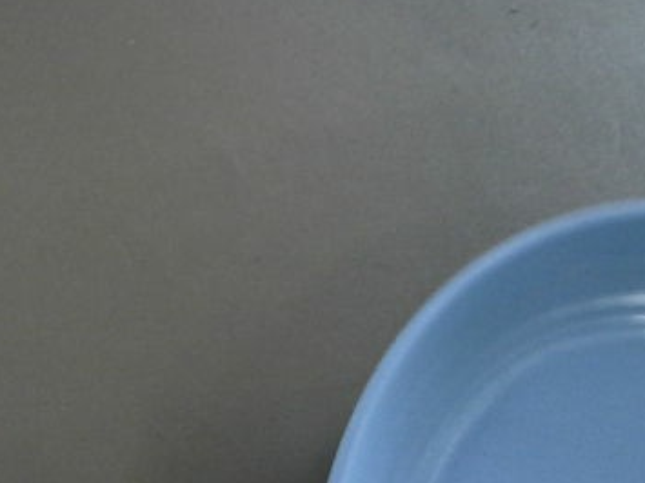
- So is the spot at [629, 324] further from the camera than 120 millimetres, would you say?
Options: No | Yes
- Yes
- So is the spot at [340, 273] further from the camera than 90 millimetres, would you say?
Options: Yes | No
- Yes
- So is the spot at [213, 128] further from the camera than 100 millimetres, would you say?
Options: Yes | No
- Yes
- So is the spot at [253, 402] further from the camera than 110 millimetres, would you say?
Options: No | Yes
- Yes
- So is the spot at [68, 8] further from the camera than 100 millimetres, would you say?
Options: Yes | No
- Yes
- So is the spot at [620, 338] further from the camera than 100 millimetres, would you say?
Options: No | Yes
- Yes
